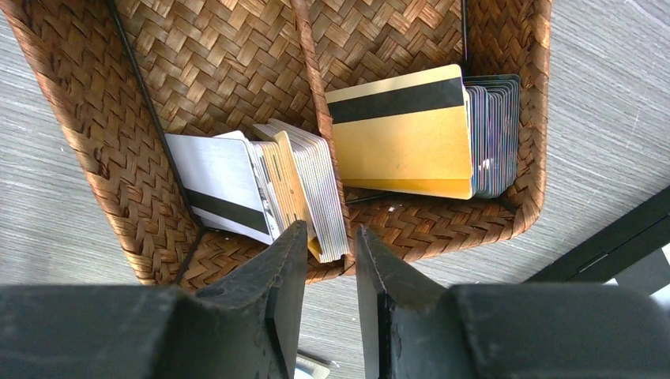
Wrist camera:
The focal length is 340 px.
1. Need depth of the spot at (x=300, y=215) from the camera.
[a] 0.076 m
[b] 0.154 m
[b]
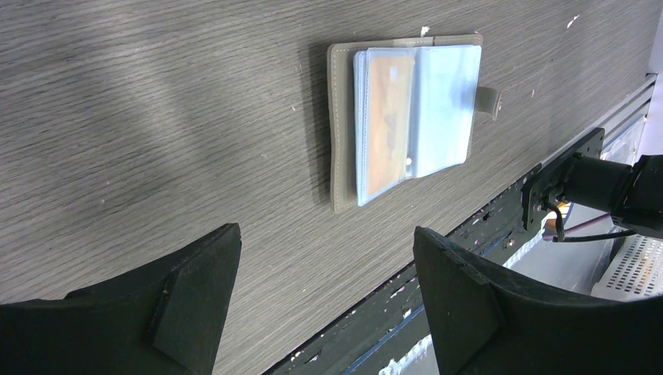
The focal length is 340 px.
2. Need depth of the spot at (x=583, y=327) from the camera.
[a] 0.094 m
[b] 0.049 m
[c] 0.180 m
[b]
